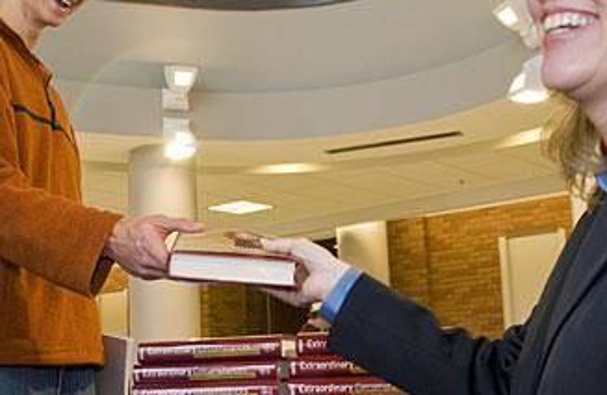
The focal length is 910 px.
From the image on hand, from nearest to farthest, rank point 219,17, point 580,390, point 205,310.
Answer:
point 580,390, point 219,17, point 205,310

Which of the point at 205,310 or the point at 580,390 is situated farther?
the point at 205,310

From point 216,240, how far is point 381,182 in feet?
27.3

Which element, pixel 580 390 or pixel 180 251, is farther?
pixel 180 251

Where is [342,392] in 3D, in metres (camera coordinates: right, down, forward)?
(0.14, 0.70, 3.26)

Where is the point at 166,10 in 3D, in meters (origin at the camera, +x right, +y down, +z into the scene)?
(-0.86, -1.17, 5.61)

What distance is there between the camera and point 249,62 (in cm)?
645

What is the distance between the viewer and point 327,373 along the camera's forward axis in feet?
10.7

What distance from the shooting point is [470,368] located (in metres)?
1.07

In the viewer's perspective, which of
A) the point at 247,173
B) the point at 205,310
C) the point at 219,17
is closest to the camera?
the point at 219,17

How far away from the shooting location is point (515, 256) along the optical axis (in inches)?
483

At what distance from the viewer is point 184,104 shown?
667 centimetres

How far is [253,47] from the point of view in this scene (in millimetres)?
6211

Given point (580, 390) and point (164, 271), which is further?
point (164, 271)

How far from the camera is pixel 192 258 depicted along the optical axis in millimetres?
1062

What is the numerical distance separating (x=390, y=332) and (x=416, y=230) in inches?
488

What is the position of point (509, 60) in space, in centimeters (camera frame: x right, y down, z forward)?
(137, -92, 621)

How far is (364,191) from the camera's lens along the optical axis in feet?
32.9

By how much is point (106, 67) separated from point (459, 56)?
250cm

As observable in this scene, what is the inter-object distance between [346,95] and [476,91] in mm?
1035

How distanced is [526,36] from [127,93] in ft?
9.32

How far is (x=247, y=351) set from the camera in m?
3.38

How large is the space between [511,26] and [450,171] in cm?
364
